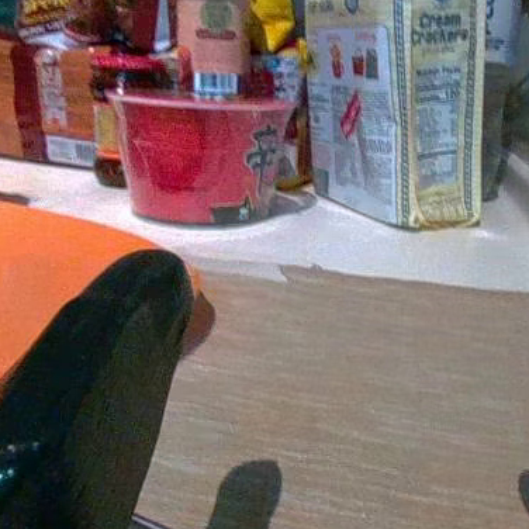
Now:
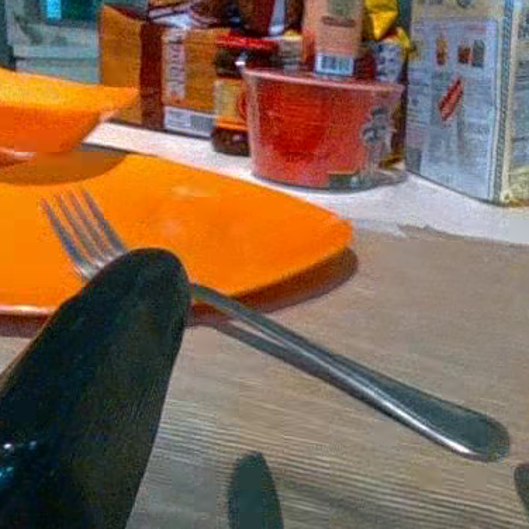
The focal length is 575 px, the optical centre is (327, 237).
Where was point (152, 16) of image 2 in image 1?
[22, 36]
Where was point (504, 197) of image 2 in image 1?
[413, 221]
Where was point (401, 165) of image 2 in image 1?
[310, 188]
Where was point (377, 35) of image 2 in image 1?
[271, 48]
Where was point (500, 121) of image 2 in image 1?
[401, 137]
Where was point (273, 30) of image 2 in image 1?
[158, 46]
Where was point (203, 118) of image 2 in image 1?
[89, 147]
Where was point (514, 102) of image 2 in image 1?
[415, 115]
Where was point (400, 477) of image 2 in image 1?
out of view
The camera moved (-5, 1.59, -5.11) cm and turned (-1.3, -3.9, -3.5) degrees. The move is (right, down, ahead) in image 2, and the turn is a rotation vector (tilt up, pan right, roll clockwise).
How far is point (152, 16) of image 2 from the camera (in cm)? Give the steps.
Same point in image 1: (22, 36)
Lens distortion: small
With the camera's turn undone = (22, 36) rotated by (1.3, 3.9, 3.5) degrees = (81, 11)
Shift in x = 81 - 152 = -71 px
Pixels from centre = 81 - 327 = -246 px
Depth = (focal length * move right - pixels from centre * move ahead) / shift = (575 * (-5) - (-246) * (-5.11)) / (-71) = (-2875 - 1257.06) / (-71) = -4132.06 / (-71) = 58.2 cm
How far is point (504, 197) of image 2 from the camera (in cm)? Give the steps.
Same point in image 1: (413, 221)
Lens distortion: small
With the camera's turn undone = (413, 221) rotated by (1.3, 3.9, 3.5) degrees = (455, 214)
Shift in x = 455 - 504 = -49 px
Pixels from centre = 455 - 327 = 128 px
Depth = (focal length * move right - pixels from centre * move ahead) / shift = (575 * (-5) - 128 * (-5.11)) / (-49) = (-2875 - (-654.08)) / (-49) = -2220.92 / (-49) = 45.3 cm
